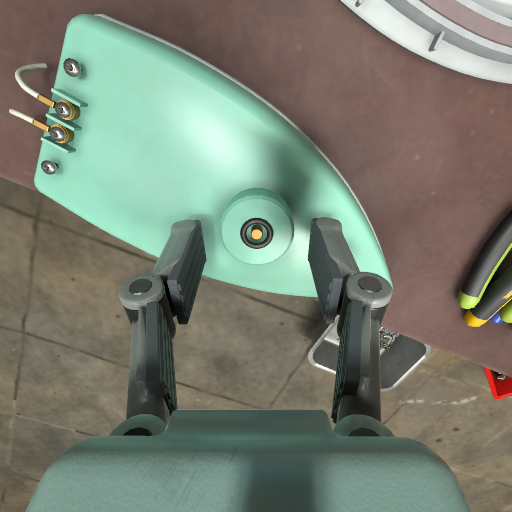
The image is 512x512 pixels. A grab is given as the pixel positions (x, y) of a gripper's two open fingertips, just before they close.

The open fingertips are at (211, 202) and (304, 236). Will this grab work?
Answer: Yes

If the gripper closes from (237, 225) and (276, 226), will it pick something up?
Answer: No

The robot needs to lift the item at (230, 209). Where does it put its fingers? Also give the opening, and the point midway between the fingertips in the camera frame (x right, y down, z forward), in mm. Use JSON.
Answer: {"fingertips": [[202, 222], [311, 225]], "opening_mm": 59, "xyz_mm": [1, -17, 159]}

